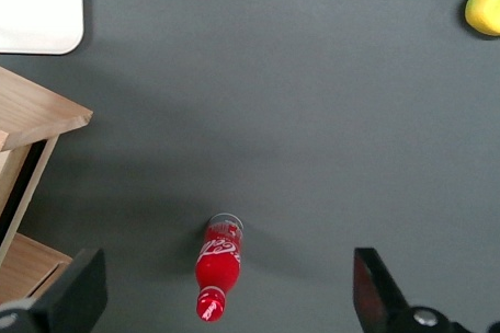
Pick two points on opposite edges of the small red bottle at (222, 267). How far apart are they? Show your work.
Real span ≈ 5.1 cm
Opposite edges: (195, 266), (239, 269)
Span in pixels = √((239 − 195)² + (269 − 266)²) = 44 px
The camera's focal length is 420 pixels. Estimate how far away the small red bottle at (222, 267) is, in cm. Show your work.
Depth = focal length × real span / span in pixels = 420 × 5.1 / 44 = 48.7 cm
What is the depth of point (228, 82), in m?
0.576
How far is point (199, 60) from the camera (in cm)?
57.2
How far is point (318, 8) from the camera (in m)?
0.560
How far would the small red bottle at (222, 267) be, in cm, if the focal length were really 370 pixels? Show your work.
Depth = focal length × real span / span in pixels = 370 × 5.1 / 44 = 42.9 cm
